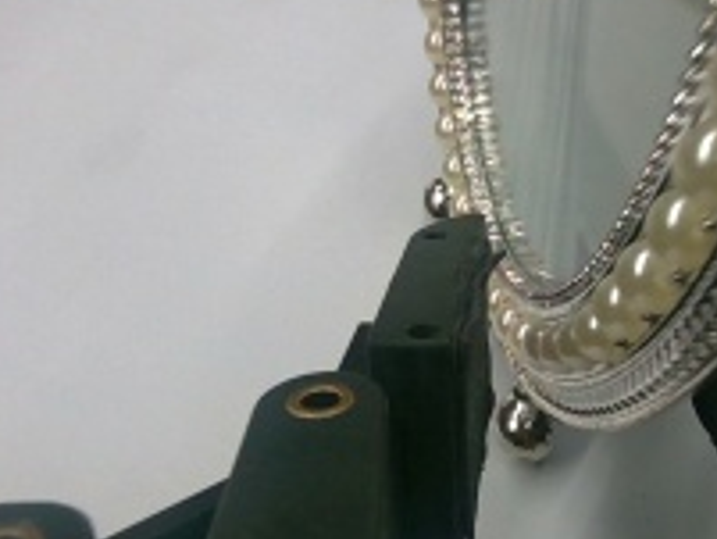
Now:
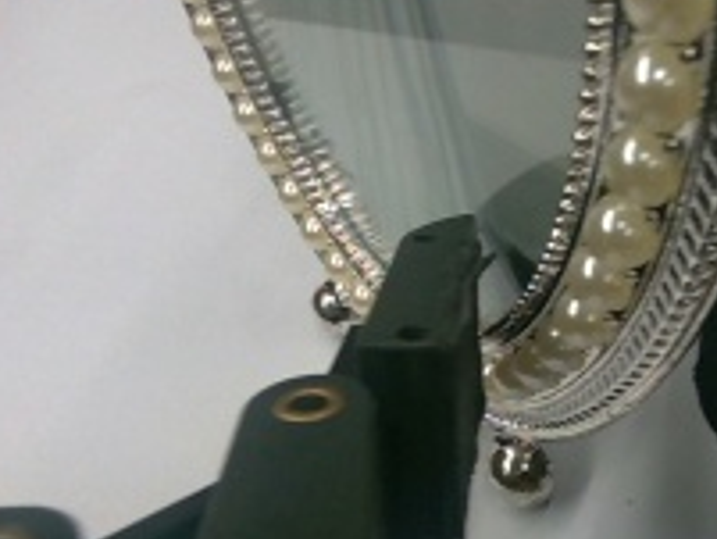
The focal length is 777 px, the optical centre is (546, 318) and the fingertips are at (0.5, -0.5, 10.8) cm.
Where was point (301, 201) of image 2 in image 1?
[446, 98]
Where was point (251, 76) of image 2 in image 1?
out of view
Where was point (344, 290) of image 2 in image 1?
[451, 196]
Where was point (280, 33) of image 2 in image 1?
out of view
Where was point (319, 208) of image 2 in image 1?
[456, 112]
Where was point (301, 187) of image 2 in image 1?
[450, 86]
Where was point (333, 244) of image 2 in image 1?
[456, 150]
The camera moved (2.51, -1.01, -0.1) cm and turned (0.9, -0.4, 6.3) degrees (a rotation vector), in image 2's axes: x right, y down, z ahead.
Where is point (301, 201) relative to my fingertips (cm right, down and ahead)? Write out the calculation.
Match in image 1: (446, 98)
Lens distortion: small
Without the rotation = (446, 98) rotated by (-0.9, 0.4, -6.3) degrees = (429, 123)
Disparity in x = 429 − 301 = 128 px
Pixels from centre = 429 − 546 = -117 px
Depth = (focal length × move right − pixels from centre × move ahead) / disparity = (777 × 2.51 − (-117) × (-0.1)) / 128 = (1950.27 − 11.7) / 128 = 1938.57 / 128 = 15.1 cm
Right of the camera = (x − centre x) × depth / focal length = (301 − 546) × 15.1 / 777 = -4.8 cm
Down from the camera = (y − centre y) × depth / focal length = (201 − 318) × 15.1 / 777 = -2.3 cm
Offset = (right, down, depth) − fingertips = (-4.8, -2.3, 15.1) − (0.5, -0.5, 10.8) = (-5.3, -1.8, 4.3) cm
Between the fingers? no
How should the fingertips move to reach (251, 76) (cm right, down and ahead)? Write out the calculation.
Match in image 1: out of view, so can't triangulate
Depth ≈ 13.7 cm
Right of the camera = (x − centre x) × depth / focal length = (251 − 546) × 13.7 / 777 = -5.2 cm
Down from the camera = (y − centre y) × depth / focal length = (76 − 318) × 13.7 / 777 = -4.3 cm
Offset = (right, down, depth) − fingertips = (-5.2, -4.3, 13.7) − (0.5, -0.5, 10.8) = (-5.7, -3.8, 2.9) cm
Between the fingers? no
